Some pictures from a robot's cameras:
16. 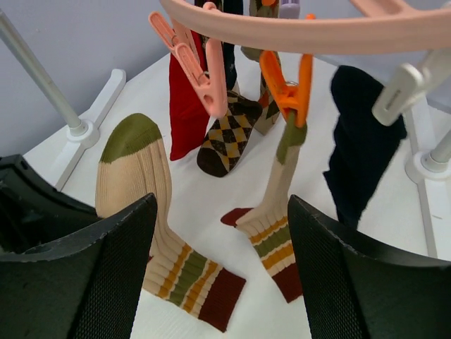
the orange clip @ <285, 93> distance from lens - 7.3 in
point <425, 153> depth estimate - 16.9 in
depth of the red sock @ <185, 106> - 14.4 in
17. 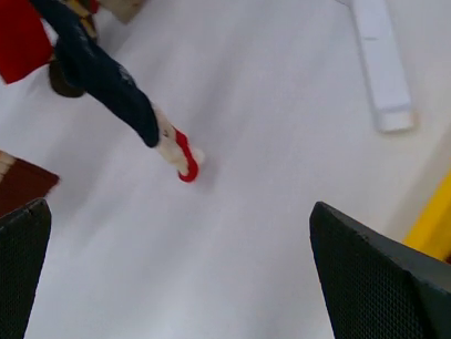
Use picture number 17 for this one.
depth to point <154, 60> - 19.7 in
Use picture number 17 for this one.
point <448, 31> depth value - 16.0 in
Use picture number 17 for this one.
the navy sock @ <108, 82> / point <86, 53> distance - 0.9 in
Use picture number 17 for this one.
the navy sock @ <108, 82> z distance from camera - 10.8 in
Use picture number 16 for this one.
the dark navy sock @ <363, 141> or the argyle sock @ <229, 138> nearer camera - the dark navy sock
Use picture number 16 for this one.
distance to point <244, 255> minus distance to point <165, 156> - 5.6 in
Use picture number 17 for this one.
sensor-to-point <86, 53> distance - 10.2 in
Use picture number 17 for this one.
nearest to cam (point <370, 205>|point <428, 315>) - point <428, 315>
